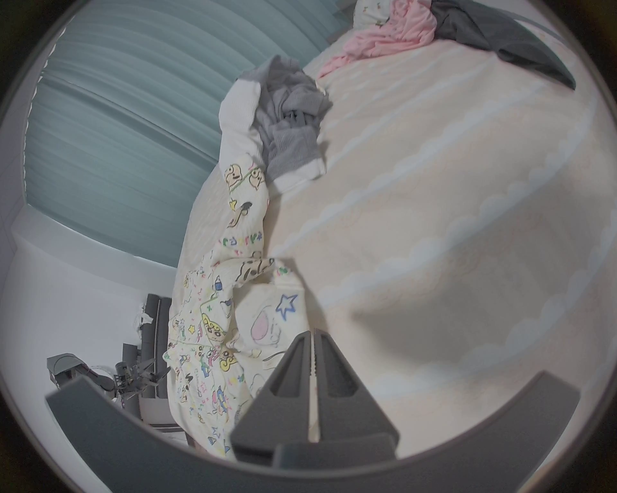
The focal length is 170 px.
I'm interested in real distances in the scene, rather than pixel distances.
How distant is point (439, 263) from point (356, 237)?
0.070m

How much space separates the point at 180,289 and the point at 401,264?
801 millimetres

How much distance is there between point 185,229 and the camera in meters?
1.601

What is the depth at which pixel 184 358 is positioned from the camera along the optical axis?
31.6 centimetres

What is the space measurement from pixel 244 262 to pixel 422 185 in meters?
0.184

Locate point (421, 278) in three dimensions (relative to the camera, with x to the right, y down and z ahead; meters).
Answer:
(0.077, 0.022, 0.099)

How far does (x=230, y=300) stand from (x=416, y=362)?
0.587 ft

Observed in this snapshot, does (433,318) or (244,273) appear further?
(244,273)

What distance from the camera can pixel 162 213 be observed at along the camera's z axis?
53.11 inches

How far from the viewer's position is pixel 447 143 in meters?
0.105

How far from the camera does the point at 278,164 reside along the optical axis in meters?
0.221

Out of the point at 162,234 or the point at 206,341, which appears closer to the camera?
the point at 206,341

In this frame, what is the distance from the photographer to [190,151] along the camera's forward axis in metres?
1.053

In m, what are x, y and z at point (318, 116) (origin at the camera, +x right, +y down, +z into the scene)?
(0.018, -0.229, 0.246)

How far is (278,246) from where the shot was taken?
0.697 ft

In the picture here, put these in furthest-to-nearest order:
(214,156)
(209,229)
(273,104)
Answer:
(214,156) > (209,229) > (273,104)

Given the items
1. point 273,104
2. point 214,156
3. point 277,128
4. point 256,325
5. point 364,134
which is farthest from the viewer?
point 214,156

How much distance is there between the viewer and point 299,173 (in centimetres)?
21.6

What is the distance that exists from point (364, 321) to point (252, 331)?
111 millimetres

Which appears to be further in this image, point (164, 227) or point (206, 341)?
point (164, 227)

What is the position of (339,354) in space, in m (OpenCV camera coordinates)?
(0.014, 0.049, 0.067)

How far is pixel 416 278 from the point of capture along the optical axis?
0.331 feet

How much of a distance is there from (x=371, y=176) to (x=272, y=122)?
0.192 metres
